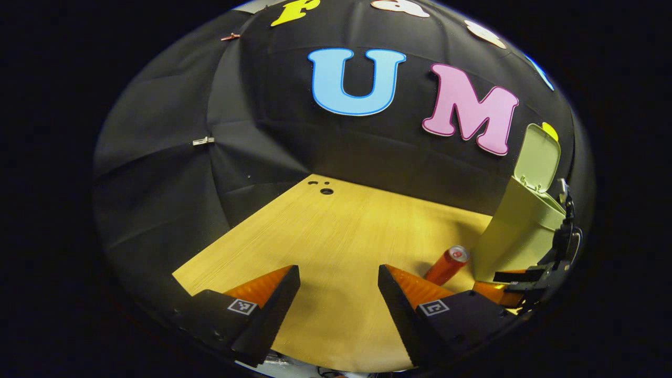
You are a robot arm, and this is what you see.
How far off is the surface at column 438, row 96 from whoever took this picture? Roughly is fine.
It's about 39 cm away.
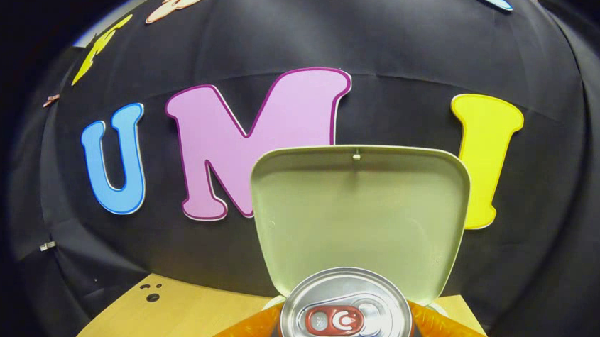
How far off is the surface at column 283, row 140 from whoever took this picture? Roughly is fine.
It's about 38 cm away.
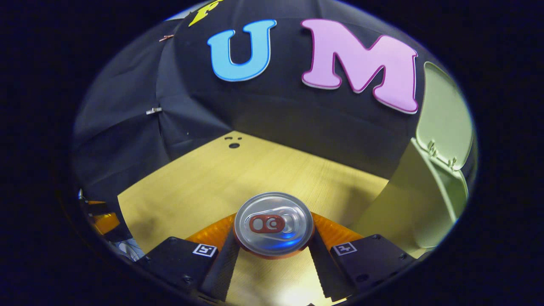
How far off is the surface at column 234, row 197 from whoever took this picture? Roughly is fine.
It's about 38 cm away.
